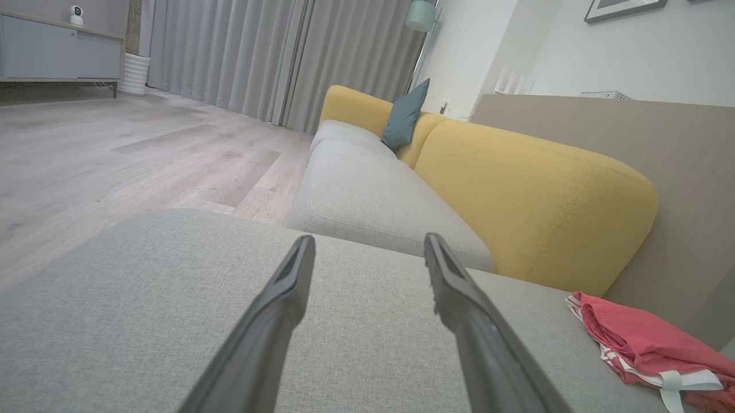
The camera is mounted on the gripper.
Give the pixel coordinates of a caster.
No caster visible
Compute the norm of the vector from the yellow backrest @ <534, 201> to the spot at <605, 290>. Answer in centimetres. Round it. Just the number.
34
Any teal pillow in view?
Yes
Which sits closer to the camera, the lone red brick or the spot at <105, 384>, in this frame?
Not in this picture
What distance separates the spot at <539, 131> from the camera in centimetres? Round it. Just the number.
125
